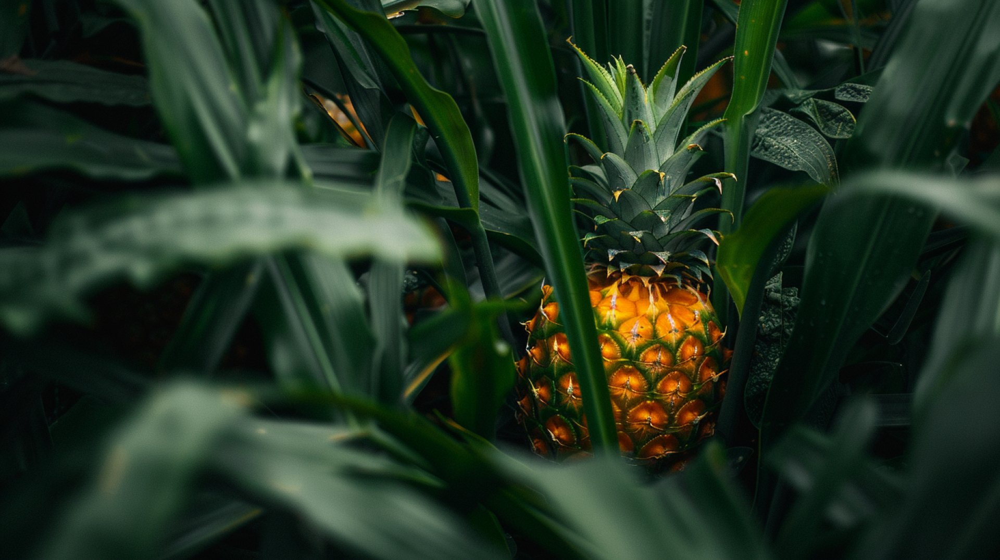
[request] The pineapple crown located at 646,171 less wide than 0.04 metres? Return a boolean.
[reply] false
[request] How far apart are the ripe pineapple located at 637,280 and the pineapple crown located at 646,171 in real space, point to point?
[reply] about 0.069 metres
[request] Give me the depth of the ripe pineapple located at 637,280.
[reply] about 0.423 metres
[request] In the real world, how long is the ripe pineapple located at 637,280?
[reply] about 0.245 metres
